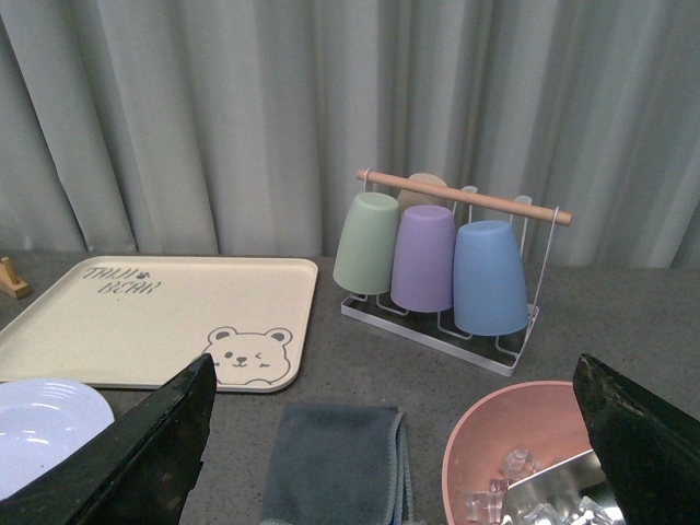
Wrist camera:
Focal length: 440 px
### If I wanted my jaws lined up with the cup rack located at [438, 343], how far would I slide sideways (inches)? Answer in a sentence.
Measured left/right from the fingertips, the cup rack located at [438, 343] sits 3.8 inches to the right.

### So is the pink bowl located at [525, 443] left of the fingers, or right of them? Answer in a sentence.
Aligning the TCP with the pink bowl located at [525, 443] requires a shift to the right.

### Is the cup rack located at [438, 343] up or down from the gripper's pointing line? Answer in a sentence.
For pointing at the cup rack located at [438, 343], the required vertical shift in the gripper's frame is down.

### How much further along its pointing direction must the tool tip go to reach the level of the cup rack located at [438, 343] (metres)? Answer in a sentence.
Along the gripper's pointing direction, the cup rack located at [438, 343] lies ahead of the fingertips by 0.335 metres.

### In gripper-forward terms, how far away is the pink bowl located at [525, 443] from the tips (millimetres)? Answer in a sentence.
The gripper's remaining advance to be level with the pink bowl located at [525, 443] is 156 millimetres.

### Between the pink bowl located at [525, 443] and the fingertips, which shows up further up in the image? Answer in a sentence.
The fingertips are further up in the image.

